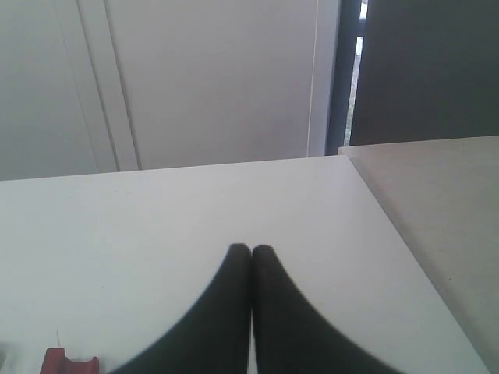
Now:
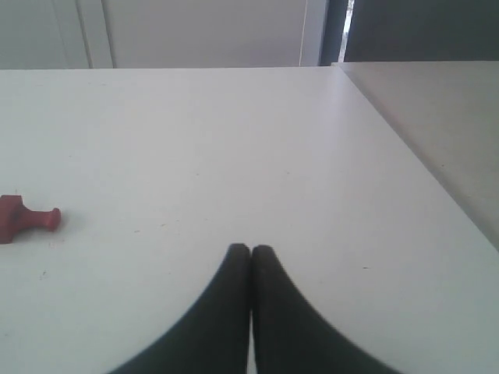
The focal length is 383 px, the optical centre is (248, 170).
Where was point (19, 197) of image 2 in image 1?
[62, 349]
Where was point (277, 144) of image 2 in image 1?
[290, 259]
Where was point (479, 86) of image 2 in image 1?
[480, 169]
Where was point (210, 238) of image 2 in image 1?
out of view
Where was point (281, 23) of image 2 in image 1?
[287, 104]
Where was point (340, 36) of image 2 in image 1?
[344, 111]
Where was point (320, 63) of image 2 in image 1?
[326, 136]
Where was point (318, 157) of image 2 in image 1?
[330, 274]
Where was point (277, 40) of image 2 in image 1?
[284, 118]
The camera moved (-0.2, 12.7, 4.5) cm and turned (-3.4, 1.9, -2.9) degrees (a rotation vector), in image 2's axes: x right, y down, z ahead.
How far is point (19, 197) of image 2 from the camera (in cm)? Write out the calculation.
In image 1: (62, 349)
Lens distortion: small
With the camera's turn undone = (62, 349) rotated by (3.4, -1.9, 2.9) degrees = (43, 315)
Disparity in y = 315 - 197 = 118 px
Pixels from centre = 315 - 170 = 145 px
Depth = (focal length · move down - pixels from centre · move ahead) / disparity = (383 · 12.7 - 145 · 4.5) / 118 = (4864.1 - 652.5) / 118 = 4211.6 / 118 = 35.7 cm
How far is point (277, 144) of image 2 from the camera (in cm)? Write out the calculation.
In image 1: (290, 259)
Lens distortion: small
With the camera's turn undone = (290, 259) rotated by (3.4, -1.9, 2.9) degrees = (273, 237)
Disparity in y = 237 - 144 = 93 px
Pixels from centre = 237 - 170 = 67 px
Depth = (focal length · move down - pixels from centre · move ahead) / disparity = (383 · 12.7 - 67 · 4.5) / 93 = (4864.1 - 301.5) / 93 = 4562.6 / 93 = 49.1 cm
